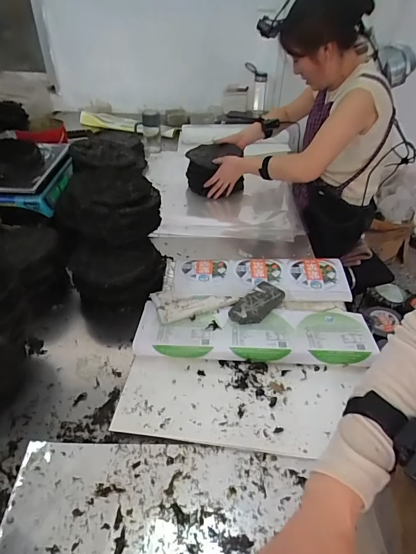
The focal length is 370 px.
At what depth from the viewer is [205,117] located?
2.054 meters

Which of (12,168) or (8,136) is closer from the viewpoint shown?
(12,168)

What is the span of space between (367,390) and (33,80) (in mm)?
2379

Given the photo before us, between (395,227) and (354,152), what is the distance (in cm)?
118.5

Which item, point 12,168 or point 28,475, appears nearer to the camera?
point 28,475

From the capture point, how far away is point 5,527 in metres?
0.546

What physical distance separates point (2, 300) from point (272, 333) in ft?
1.715

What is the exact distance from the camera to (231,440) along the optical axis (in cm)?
65.2

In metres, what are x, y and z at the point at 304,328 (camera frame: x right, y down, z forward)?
(0.213, 0.114, 0.823)

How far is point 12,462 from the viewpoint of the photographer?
0.622 meters

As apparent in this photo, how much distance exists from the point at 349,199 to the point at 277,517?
3.289 feet

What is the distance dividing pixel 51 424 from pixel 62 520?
6.67 inches

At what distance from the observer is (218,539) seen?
541mm

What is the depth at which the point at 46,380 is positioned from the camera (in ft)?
2.464

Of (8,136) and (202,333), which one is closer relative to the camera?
(202,333)

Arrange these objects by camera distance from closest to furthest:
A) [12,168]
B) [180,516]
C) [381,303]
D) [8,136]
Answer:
[180,516]
[12,168]
[8,136]
[381,303]

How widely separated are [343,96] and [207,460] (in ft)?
3.429

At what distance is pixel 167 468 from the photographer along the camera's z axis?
616 mm

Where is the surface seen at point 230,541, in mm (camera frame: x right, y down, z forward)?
(33, 383, 539)

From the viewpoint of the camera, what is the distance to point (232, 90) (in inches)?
81.93

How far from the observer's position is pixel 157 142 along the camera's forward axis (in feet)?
5.911

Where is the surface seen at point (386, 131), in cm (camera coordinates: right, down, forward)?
(55.3, -45.0, 115.3)

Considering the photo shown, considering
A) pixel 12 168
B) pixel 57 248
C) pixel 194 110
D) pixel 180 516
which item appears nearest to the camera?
pixel 180 516
